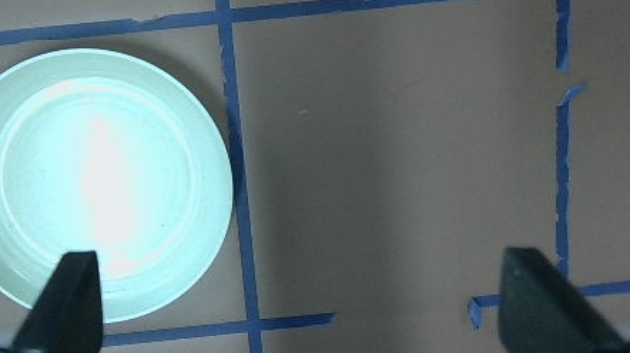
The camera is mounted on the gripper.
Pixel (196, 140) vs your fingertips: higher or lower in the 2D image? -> higher
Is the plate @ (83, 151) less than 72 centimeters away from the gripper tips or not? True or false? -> true
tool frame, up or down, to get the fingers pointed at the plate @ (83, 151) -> down
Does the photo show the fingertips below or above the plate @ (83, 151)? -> below
